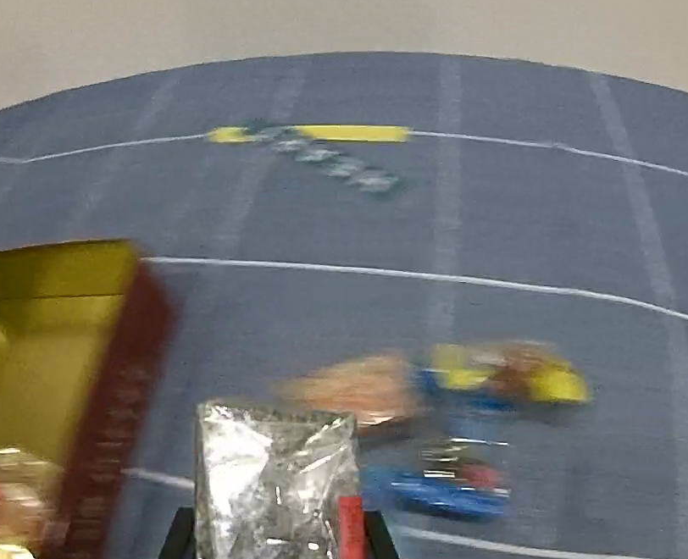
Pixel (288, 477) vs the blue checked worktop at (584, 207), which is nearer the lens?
pixel (288, 477)

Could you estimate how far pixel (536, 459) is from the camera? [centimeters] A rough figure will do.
20

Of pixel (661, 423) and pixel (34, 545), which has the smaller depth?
pixel (34, 545)

